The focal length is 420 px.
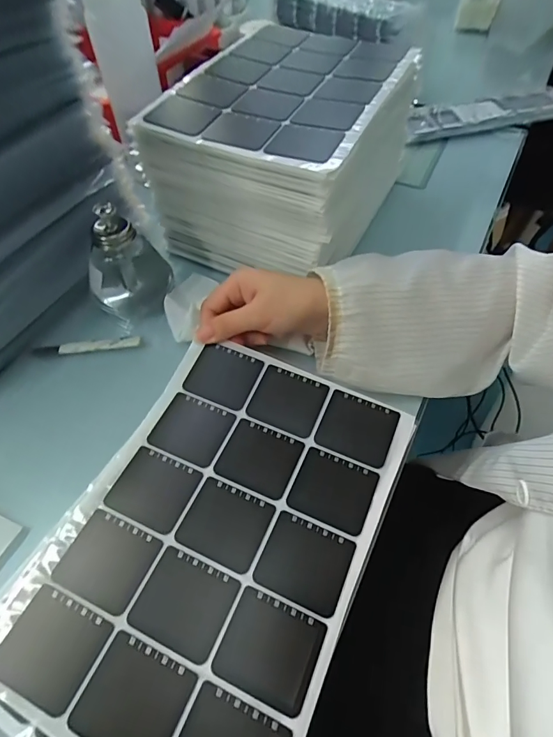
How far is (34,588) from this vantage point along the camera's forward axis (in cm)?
26.4

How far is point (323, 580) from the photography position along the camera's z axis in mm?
269

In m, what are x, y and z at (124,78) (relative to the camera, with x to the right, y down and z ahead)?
(-0.173, -0.329, 0.481)

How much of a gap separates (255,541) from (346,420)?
113mm

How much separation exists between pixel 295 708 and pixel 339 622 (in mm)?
49

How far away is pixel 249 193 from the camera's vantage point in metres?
0.374

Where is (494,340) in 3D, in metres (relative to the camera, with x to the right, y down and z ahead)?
(0.191, -0.024, 0.367)

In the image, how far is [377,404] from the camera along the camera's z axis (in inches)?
13.14

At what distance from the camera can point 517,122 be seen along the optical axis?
0.627 meters

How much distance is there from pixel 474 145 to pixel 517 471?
539mm

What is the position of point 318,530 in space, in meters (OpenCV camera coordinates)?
(0.029, 0.111, 0.287)

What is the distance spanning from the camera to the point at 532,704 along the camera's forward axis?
21.7 cm

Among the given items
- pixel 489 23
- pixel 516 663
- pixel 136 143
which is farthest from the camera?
pixel 489 23

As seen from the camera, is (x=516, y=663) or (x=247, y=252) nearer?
(x=516, y=663)

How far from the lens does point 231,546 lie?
282 mm

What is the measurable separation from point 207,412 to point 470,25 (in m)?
1.019

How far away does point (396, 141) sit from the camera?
1.623 feet

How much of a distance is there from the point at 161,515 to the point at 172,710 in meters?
0.108

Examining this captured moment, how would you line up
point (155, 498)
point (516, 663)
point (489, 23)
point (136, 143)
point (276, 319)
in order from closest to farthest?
point (516, 663), point (155, 498), point (276, 319), point (136, 143), point (489, 23)

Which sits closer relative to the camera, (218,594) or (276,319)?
(218,594)

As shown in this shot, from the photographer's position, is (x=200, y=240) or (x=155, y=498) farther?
(x=200, y=240)

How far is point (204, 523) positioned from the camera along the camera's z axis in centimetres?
29.1

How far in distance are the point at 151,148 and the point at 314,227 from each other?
169 mm
